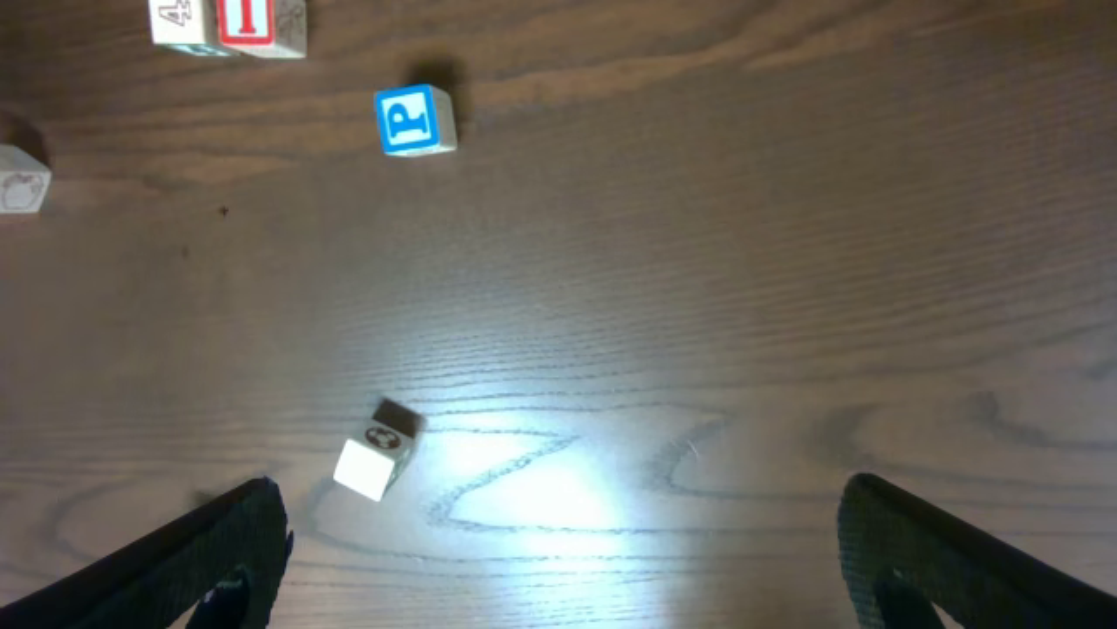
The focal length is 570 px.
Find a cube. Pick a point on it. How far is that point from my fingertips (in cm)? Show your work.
Where the fingertips would meet: at (552, 519), depth ≈ 9.5 cm
Cube: at (412, 107), depth ≈ 27.5 cm
Ahead = object depth − fingertip depth = 27.5 − 9.5 = 18.0 cm
Right of the fingertips ≈ -6.8 cm
Down from the fingertips ≈ -13.4 cm
Distance = √(ahead² + right² + down²) = √(18.0² + (-6.8)² + (-13.4)²) = 23.4 cm
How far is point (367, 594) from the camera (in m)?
0.38
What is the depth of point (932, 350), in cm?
29.2
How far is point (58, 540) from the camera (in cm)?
40.9
